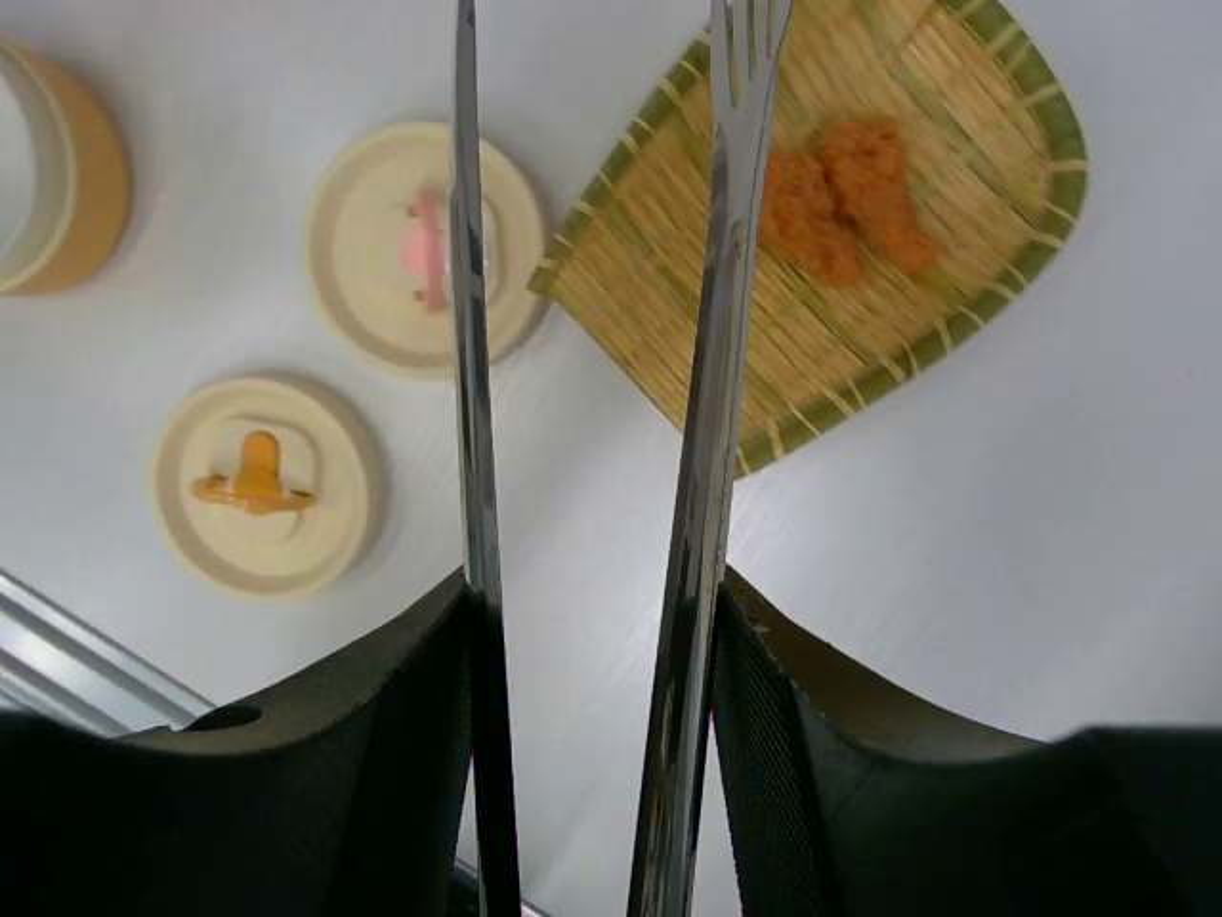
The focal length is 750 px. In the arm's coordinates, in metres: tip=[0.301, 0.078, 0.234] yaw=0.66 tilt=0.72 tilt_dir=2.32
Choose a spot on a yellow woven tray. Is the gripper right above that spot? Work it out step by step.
Yellow woven tray: at (982, 109)
Going straight down, the gripper lands at: (630, 437)
Offset right in the image: about 0.146 m
Offset up in the image: about 0.145 m
Image right, in the arm's axes = (cos(yaw), sin(yaw)) = (cos(0.66), sin(0.66)) = (0.790, 0.613)
Image up, in the arm's axes = (-sin(yaw), cos(yaw)) = (-0.613, 0.790)
Move = offset right * image right + offset up * image up = 0.146 * (0.790, 0.613) + 0.145 * (-0.613, 0.790) = (0.026, 0.204) m
New position = tip + move = (0.301, 0.078) + (0.026, 0.204) = (0.327, 0.282) m
Length of the move = sqrt(0.026^2 + 0.204^2) = 0.206 m
Lined up (within 0.02 m)? 0.206 >= 0.02, so no
